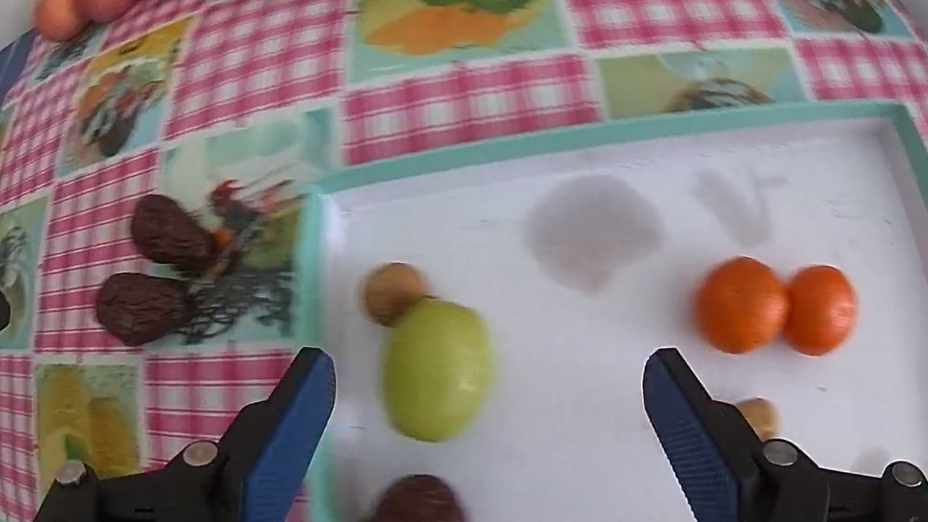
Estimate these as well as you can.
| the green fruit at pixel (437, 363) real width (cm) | 3.7 |
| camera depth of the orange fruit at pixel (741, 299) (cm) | 15.2 |
